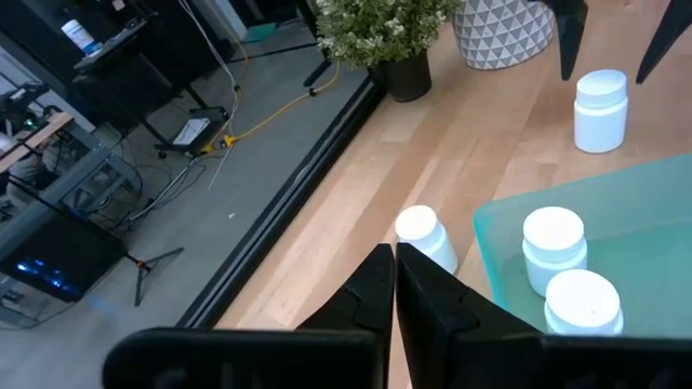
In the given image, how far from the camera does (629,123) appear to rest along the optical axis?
34.3 centimetres

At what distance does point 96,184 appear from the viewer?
278.8cm

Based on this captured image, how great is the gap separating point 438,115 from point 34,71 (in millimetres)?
3724

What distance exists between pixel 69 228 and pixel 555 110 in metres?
2.584

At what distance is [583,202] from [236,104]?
3472 mm

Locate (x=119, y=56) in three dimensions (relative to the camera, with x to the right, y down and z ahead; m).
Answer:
(-1.758, -1.084, 2.652)

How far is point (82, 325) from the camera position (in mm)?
2014

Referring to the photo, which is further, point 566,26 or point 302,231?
point 302,231

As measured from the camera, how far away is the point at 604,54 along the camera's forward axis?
42.0 cm

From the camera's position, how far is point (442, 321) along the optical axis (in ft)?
0.199

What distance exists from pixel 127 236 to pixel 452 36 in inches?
104.93

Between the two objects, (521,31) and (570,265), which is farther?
(521,31)

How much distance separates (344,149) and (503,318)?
47.7cm

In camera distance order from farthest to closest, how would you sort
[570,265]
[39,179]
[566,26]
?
1. [39,179]
2. [566,26]
3. [570,265]

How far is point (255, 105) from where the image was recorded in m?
3.123

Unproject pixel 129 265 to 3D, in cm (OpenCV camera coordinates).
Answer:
(-142.1, 43.3, 224.4)

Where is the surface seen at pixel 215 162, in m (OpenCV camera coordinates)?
(-1.029, -0.275, 2.695)

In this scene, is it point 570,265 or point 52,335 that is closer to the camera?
point 570,265

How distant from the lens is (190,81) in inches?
146.27

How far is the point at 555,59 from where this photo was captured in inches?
17.98

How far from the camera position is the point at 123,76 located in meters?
3.103

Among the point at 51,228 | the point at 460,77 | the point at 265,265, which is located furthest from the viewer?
the point at 51,228

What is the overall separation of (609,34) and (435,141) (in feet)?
0.849
